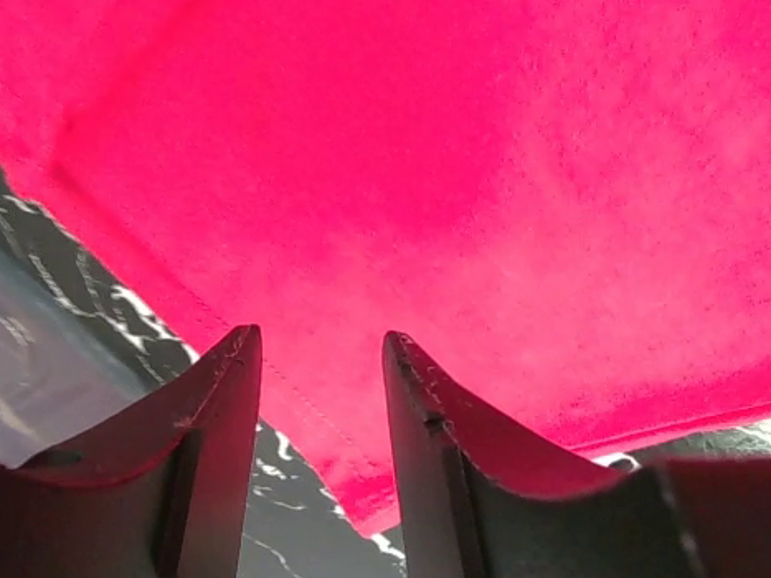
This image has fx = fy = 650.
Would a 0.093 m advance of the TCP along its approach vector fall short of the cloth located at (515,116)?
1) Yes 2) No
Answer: 2) No
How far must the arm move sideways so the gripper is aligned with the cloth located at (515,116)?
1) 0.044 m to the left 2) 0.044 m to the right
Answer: 2) 0.044 m to the right
